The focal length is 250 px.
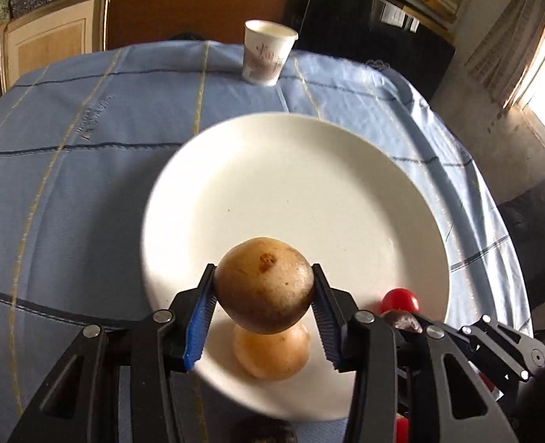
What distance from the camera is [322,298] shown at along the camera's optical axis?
95 millimetres

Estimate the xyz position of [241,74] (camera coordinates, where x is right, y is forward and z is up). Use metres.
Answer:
(-0.045, 0.315, 0.219)

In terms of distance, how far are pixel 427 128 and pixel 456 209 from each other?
7.94 inches

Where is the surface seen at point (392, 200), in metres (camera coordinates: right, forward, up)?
(0.127, 0.235, 0.021)

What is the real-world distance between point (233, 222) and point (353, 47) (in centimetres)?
117.0

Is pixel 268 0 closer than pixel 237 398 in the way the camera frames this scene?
No

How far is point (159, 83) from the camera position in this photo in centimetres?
26.5

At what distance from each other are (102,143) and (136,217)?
103mm

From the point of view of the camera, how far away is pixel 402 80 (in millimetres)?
447

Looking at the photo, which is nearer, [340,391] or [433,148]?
[340,391]

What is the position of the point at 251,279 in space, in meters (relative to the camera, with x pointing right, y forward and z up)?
(-0.008, 0.093, -0.023)

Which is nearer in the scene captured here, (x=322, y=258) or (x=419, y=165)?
(x=322, y=258)

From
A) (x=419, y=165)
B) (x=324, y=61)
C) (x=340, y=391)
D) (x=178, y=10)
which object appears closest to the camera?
(x=340, y=391)

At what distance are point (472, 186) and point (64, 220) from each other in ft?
1.854

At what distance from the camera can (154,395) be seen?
0.045m

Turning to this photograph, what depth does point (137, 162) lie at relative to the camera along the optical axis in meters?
0.197

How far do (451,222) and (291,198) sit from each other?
0.241 m

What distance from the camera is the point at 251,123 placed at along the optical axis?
208 mm

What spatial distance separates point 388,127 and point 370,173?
0.165m

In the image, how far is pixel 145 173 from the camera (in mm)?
193

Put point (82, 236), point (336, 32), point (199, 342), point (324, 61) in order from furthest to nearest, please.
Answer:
point (336, 32) > point (324, 61) > point (82, 236) > point (199, 342)

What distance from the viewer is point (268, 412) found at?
3.95 inches

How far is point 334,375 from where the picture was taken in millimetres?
141
